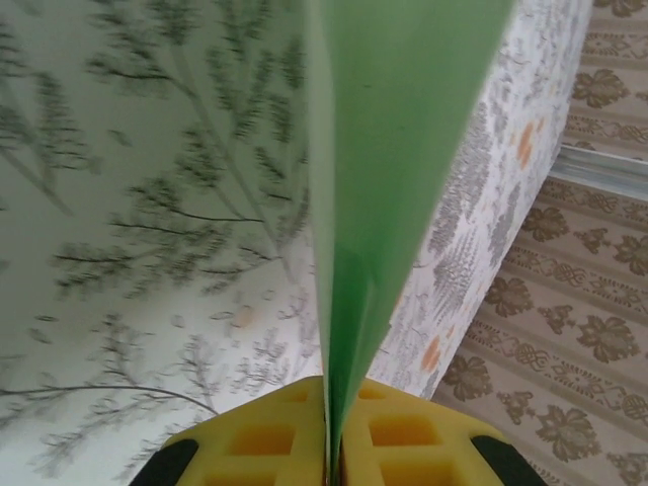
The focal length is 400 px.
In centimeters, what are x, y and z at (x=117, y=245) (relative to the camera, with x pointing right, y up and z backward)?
(-5.1, -0.1, -9.7)

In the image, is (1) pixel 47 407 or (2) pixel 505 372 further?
(2) pixel 505 372

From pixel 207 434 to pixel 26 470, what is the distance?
0.232 feet

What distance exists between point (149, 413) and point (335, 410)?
8.6cm

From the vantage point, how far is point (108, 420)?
11.4cm

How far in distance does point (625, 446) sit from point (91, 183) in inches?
24.97

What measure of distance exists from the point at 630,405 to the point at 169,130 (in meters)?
0.632

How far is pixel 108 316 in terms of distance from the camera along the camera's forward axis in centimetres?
10.2

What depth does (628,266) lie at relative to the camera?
0.576 m

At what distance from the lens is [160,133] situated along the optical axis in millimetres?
95

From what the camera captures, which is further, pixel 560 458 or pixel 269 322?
pixel 560 458

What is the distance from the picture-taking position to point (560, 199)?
65.9 cm

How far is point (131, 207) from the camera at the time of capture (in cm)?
9.6

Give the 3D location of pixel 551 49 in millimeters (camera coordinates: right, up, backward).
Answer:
(203, 175, -354)

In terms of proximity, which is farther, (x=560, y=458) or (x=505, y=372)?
(x=505, y=372)

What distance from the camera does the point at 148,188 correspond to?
9.7 centimetres

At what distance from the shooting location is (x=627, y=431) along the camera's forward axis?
0.488 metres
